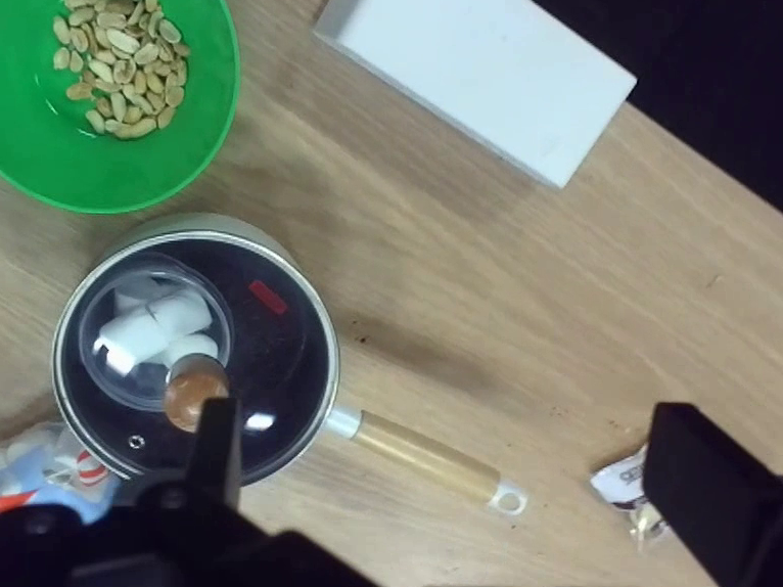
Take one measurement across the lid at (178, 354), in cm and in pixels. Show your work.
Physical size ≈ 15.8 cm
Endpoints: (56, 347), (336, 364)
Size in the image = √((336 − 56)² + (364 − 347)²) = 281 px
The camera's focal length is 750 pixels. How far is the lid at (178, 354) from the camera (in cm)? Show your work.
Depth = focal length × physical size / size in the image = 750 × 15.8 / 281 = 42.2 cm
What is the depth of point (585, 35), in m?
1.202
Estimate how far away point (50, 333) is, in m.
0.498
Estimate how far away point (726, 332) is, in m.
0.573
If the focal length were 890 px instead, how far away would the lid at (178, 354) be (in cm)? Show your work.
Depth = focal length × physical size / size in the image = 890 × 15.8 / 281 = 50.0 cm
